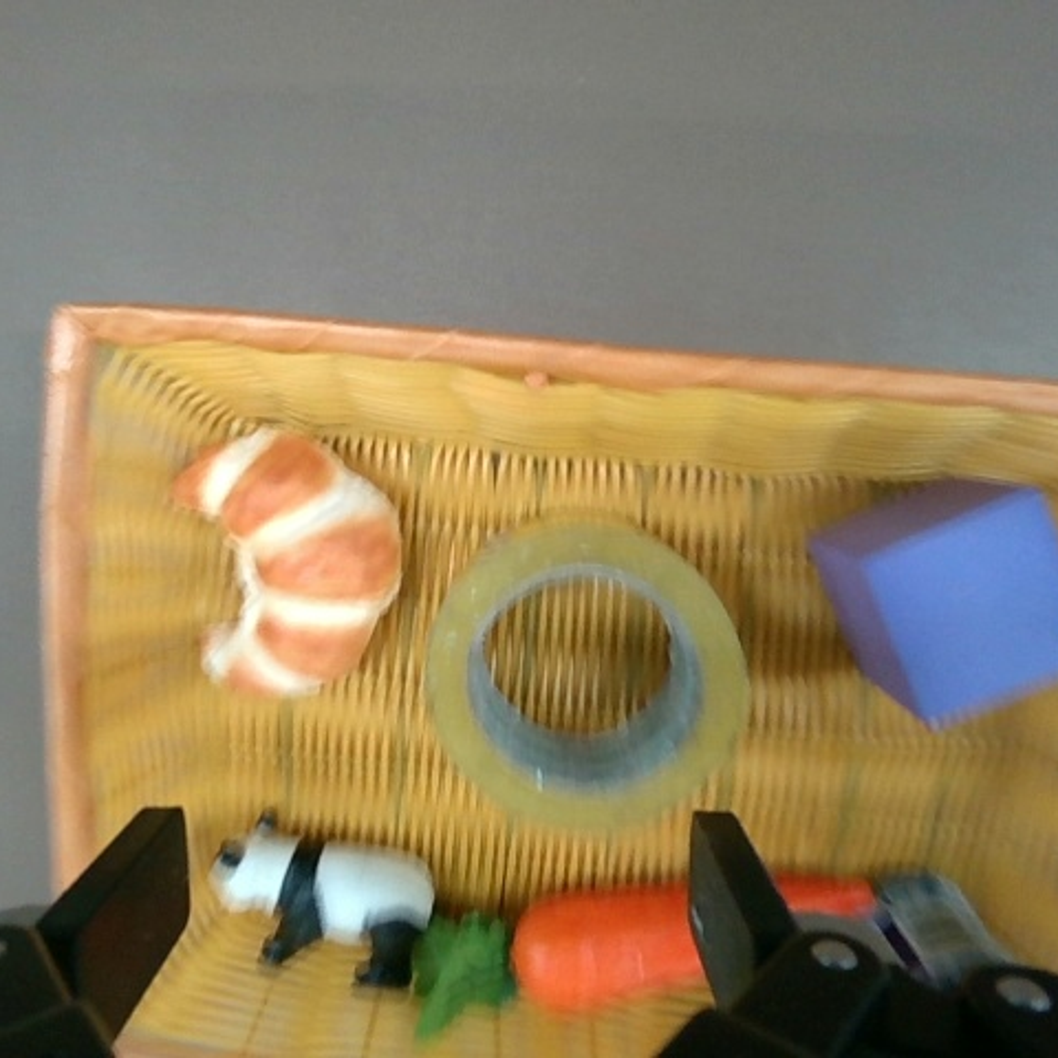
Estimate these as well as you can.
Q1. left or right: which way should the yellow woven tray @ (1045,803) move to be centred horizontally in the shot?
[A] right
[B] left
A1. [B]

Q2. To get to the tape, must the yellow woven tray @ (1045,803) move right or left in the picture?
[A] right
[B] left
A2. [B]

Q3. Compared with 0.2 metres, is the tape wider?
[A] Yes
[B] No
A3. [B]

